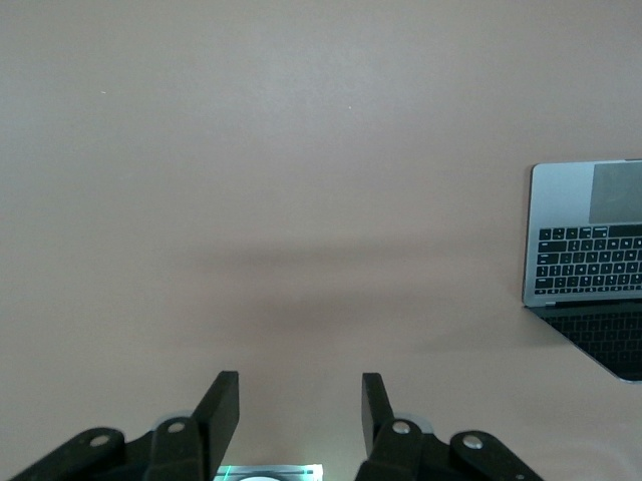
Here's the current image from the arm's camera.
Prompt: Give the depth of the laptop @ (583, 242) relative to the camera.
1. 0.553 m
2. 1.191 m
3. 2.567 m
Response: 1. 0.553 m

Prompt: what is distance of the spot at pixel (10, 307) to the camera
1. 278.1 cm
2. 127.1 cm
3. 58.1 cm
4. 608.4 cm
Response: 3. 58.1 cm

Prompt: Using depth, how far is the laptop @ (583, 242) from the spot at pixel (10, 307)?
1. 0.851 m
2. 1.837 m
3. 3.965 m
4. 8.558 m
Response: 1. 0.851 m

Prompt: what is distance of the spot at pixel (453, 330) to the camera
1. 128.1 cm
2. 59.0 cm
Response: 2. 59.0 cm

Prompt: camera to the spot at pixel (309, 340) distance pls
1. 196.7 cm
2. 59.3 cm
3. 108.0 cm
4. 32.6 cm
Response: 2. 59.3 cm

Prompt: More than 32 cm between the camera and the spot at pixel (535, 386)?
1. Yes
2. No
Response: 1. Yes

